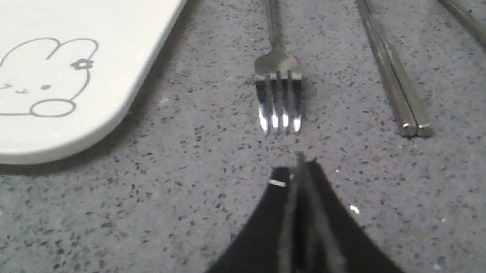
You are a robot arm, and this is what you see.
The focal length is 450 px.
[request] In the eye-in-hand camera, how far vertically is the tray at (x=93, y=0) from the gripper's approach line in millimeters?
[reply] Moving 10 millimetres up aligns it.
[request] Which way is the slim shiny metal utensil at (x=410, y=114), left or right of the gripper jaws?
[reply] Easy: right.
[request] Do I correct left or right to get aligned with the tray?
[reply] From what I can see, left.
[request] Looking down the gripper's axis, how far ahead of the tips is the slim shiny metal utensil at (x=410, y=114) in millimeters?
[reply] That'd be 98 millimetres.
